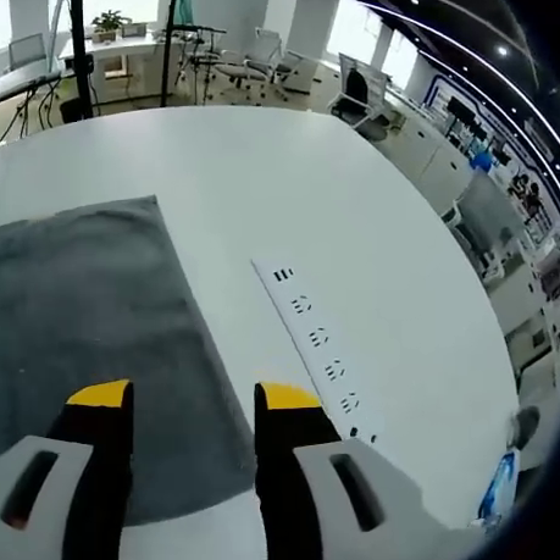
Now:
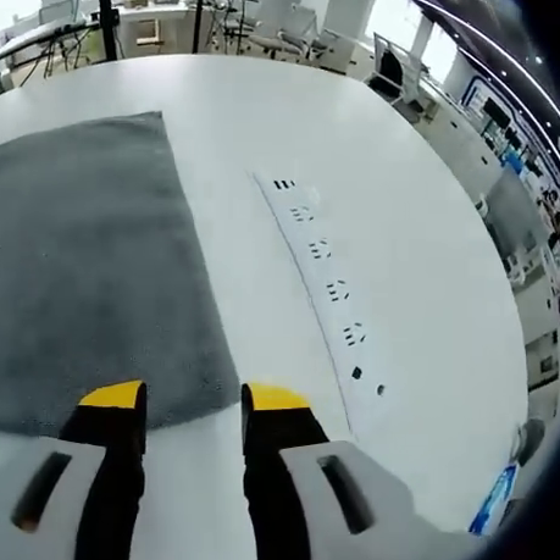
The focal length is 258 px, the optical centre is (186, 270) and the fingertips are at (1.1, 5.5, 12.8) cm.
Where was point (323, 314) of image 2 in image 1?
[323, 391]
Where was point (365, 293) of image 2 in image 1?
[356, 365]
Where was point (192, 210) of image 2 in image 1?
[203, 315]
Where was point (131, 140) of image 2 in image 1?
[131, 235]
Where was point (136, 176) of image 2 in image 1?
[141, 279]
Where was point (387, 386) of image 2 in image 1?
[379, 435]
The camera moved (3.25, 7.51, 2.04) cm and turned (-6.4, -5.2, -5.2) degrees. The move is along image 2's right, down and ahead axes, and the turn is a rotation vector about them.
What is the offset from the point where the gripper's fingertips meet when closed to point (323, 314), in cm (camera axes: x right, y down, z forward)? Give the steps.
Same point in image 1: (323, 391)
Lens distortion: too large to triangulate
Estimated depth ≈ 18.9 cm
Right of the camera ≈ 11.3 cm
Down from the camera ≈ 3.6 cm
Offset = (right, down, depth) - fingertips = (11.3, 3.6, 18.9) - (1.1, 5.5, 12.8) = (10.2, -1.9, 6.1) cm
Between the fingers? no
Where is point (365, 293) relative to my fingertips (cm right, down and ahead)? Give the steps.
Same point in image 1: (356, 365)
Lens distortion: too large to triangulate
Estimated depth ≈ 19.7 cm
Right of the camera ≈ 16.6 cm
Down from the camera ≈ 2.2 cm
Offset = (right, down, depth) - fingertips = (16.6, 2.2, 19.7) - (1.1, 5.5, 12.8) = (15.5, -3.3, 6.9) cm
Between the fingers? no
